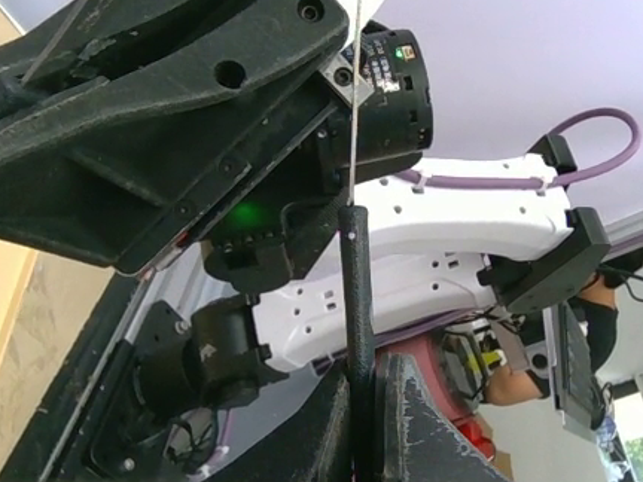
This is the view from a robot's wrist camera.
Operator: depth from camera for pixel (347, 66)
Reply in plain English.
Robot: The distance from the camera to pixel (347, 66) comes out to 20.6 cm.
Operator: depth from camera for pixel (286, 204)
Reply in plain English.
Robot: The distance from the camera to pixel (286, 204) comes out to 31.0 cm.
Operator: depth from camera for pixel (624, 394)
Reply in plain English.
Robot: The distance from the camera to pixel (624, 394) comes out to 302.7 cm.
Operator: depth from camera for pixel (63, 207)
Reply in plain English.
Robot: The distance from the camera to pixel (63, 207) comes out to 16.5 cm.
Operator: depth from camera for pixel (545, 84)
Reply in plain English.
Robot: The distance from the camera to pixel (545, 84) comes out to 71.5 cm.
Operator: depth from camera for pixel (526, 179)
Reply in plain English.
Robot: The distance from the camera to pixel (526, 179) comes out to 42.0 cm.
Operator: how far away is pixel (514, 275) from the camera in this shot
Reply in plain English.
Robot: Pixel (514, 275) appears at a camera distance of 46.9 cm.
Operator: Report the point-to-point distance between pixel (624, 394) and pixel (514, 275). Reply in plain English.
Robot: A straight line from pixel (624, 394) to pixel (514, 275) would be 300.4 cm long.
